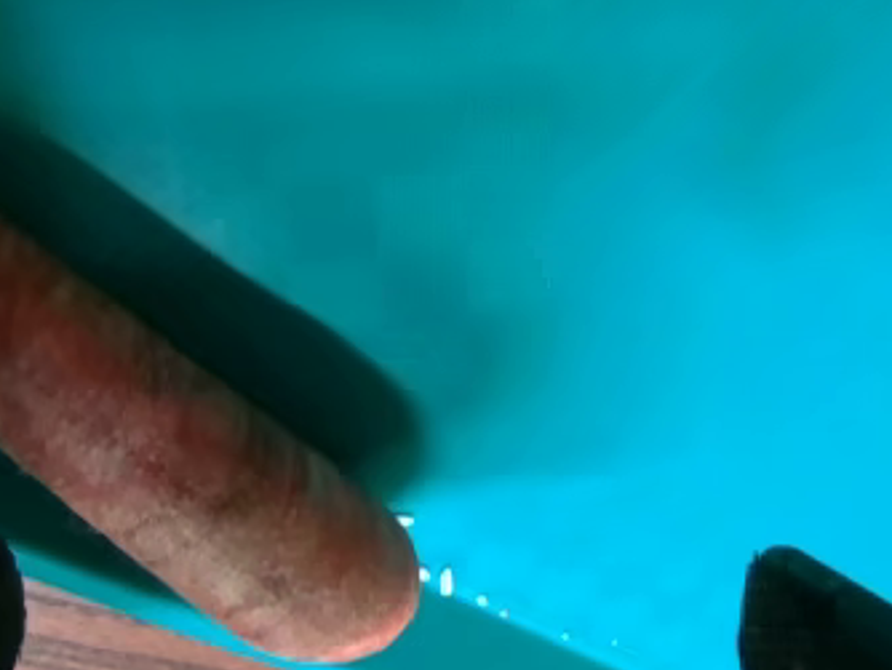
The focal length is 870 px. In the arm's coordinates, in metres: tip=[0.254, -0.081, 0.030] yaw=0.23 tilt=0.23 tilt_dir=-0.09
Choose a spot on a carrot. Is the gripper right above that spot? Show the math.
Carrot: at (158, 455)
Where the gripper would land: (321, 368)
Offset right in the picture: about -0.023 m
Offset up in the picture: about 0.007 m (as if seen from straight overhead; perspective puts the point's pixel below the landing spot)
Picture right, in the arm's axes = (cos(yaw), sin(yaw)) = (cos(0.23), sin(0.23)) = (0.974, 0.228)
Picture up, in the arm's axes = (-sin(yaw), cos(yaw)) = (-0.228, 0.974)
Move = offset right * picture right + offset up * picture up = -0.023 * (0.974, 0.228) + 0.007 * (-0.228, 0.974) = (-0.024, 0.002) m
Goal = tip + move = (0.254, -0.081) + (-0.024, 0.002) = (0.230, -0.079) m
Distance to move = sqrt((-0.024)^2 + 0.002^2) = 0.024 m
Lined up (within 0.02 m)? 0.024 >= 0.02, so no
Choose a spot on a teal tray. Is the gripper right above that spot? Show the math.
Teal tray: at (634, 129)
Where the gripper would land: (321, 368)
Offset right in the picture: about 0.044 m
Offset up in the picture: about 0.035 m
Picture right, in the arm's axes = (cos(yaw), sin(yaw)) = (cos(0.23), sin(0.23)) = (0.974, 0.228)
Picture up, in the arm's axes = (-sin(yaw), cos(yaw)) = (-0.228, 0.974)
Move = offset right * picture right + offset up * picture up = 0.044 * (0.974, 0.228) + 0.035 * (-0.228, 0.974) = (0.035, 0.044) m
Goal = tip + move = (0.254, -0.081) + (0.035, 0.044) = (0.289, -0.037) m
Distance to move = sqrt(0.035^2 + 0.044^2) = 0.056 m
Lined up (within 0.02 m)? 0.056 >= 0.02, so no
